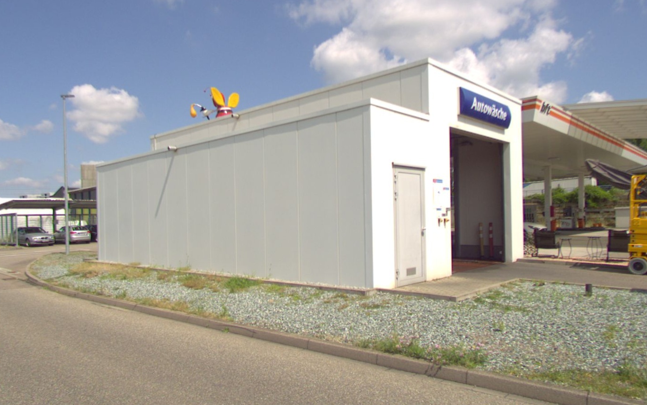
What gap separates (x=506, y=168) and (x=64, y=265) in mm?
15079

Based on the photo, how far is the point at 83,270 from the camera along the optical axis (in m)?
14.1

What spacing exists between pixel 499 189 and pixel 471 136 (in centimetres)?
312

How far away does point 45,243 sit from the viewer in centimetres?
3246

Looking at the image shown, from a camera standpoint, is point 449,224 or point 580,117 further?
point 580,117

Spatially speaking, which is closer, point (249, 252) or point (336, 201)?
point (336, 201)

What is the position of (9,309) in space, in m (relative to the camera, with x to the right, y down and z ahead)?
(-6.21, 2.04, 8.78)

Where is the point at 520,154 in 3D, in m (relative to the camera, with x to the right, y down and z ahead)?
(5.45, -1.28, 13.78)

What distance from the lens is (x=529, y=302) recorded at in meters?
7.43

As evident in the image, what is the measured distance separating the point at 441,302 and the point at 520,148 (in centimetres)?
800

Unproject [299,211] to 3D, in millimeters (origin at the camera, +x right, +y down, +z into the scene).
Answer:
(-484, 187, 9375)

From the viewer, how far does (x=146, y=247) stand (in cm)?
1331

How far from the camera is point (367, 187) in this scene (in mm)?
8334

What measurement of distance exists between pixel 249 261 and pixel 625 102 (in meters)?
16.8

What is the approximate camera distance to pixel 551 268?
12.4 m

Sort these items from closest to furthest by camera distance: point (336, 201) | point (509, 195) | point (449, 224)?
point (336, 201) < point (449, 224) < point (509, 195)

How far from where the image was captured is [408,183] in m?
9.20

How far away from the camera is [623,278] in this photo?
10.6 m

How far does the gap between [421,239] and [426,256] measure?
1.29 ft

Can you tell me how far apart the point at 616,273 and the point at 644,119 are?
14.3 m

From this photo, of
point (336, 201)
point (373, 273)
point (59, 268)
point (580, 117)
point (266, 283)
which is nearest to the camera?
point (373, 273)

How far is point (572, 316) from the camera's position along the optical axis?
6681 mm

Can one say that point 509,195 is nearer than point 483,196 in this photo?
Yes
